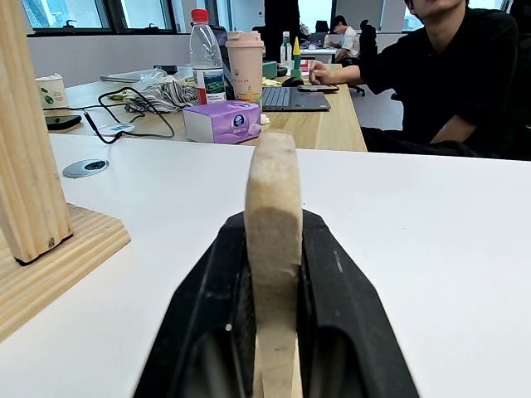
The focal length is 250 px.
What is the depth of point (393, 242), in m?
0.220
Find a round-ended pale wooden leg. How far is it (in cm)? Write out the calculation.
Position in the image: (274, 211)
Edge pixels: (250, 264), (299, 264)
Apparent size = 299 − 250 = 49 px
Physical size ≈ 1.2 cm
Distance = focal length × physical size / apparent size = 250 × 1.2 / 49 = 6.1 cm
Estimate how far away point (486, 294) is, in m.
0.177
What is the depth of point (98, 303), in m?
0.178
